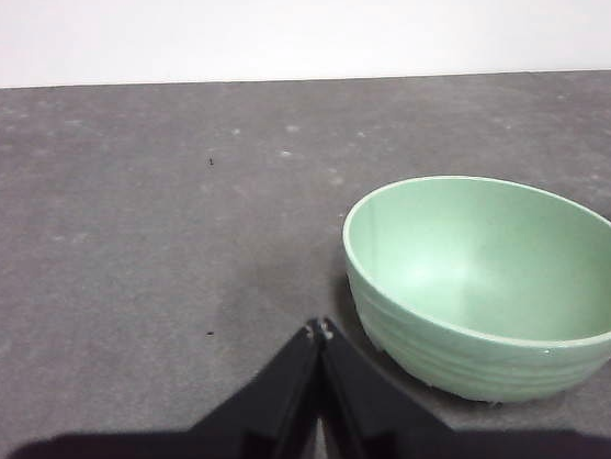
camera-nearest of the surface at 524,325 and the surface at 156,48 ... The surface at 524,325.
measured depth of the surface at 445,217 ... 32.1 centimeters.
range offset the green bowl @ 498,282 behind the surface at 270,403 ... 22.8 centimeters.
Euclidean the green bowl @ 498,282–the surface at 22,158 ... 46.5 centimeters.
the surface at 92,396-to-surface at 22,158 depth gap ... 25.0 centimeters.
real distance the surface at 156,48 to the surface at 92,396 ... 57.3 centimeters.
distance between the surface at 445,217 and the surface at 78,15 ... 59.6 centimeters.
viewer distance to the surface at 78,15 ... 67.5 centimeters.
